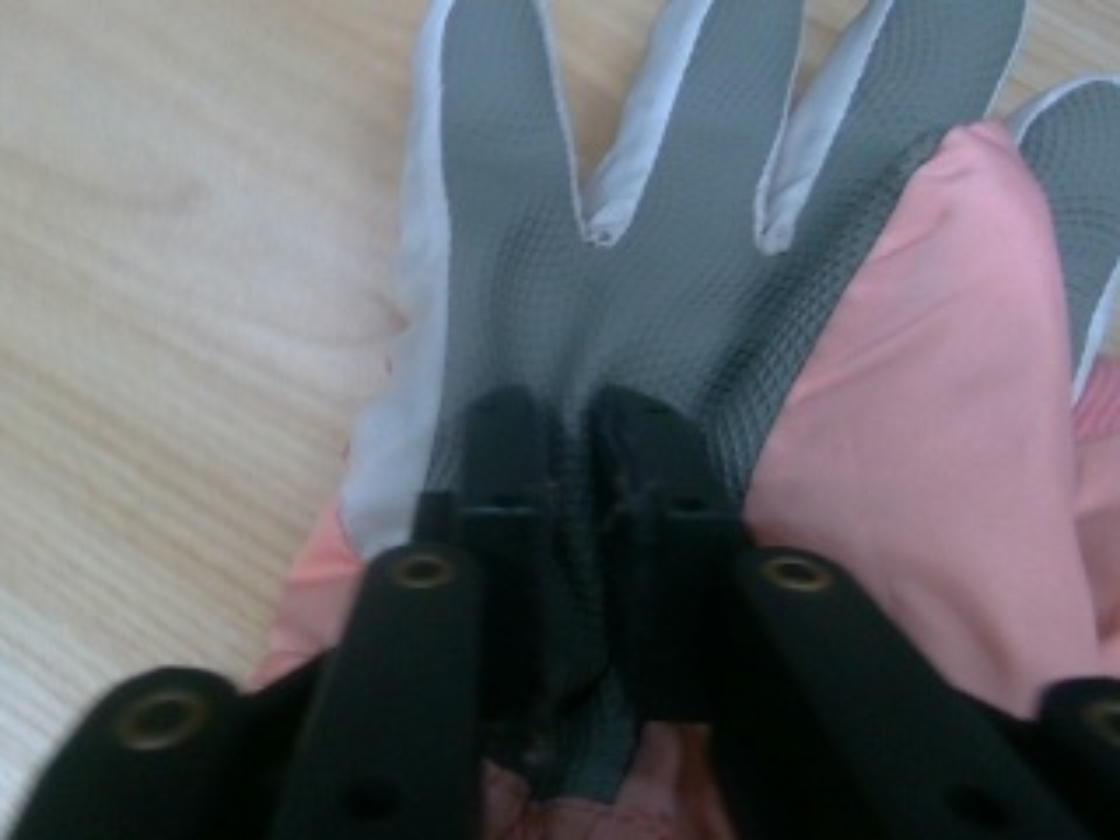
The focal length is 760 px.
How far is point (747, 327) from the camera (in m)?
0.103
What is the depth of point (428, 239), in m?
0.101
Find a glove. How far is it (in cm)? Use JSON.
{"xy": [796, 274], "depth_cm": 10.4}
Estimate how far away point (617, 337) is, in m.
0.103
